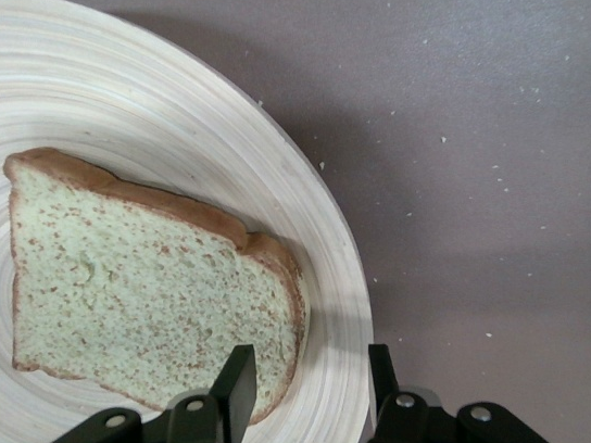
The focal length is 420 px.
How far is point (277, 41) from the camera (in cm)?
19.2
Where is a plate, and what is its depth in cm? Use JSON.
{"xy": [86, 84], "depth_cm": 17.3}
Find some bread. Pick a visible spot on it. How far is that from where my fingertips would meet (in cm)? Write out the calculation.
Where the fingertips would meet: pixel (310, 366), depth ≈ 16.4 cm
Bread: pixel (141, 281), depth ≈ 18.6 cm
Ahead = object depth − fingertip depth = 18.6 − 16.4 = 2.2 cm
Right of the fingertips ≈ -7.6 cm
Down from the fingertips ≈ -2.9 cm
Distance = √(ahead² + right² + down²) = √(2.2² + (-7.6)² + (-2.9)²) = 8.4 cm
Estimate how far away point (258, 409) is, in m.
0.197
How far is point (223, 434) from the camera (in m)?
0.121
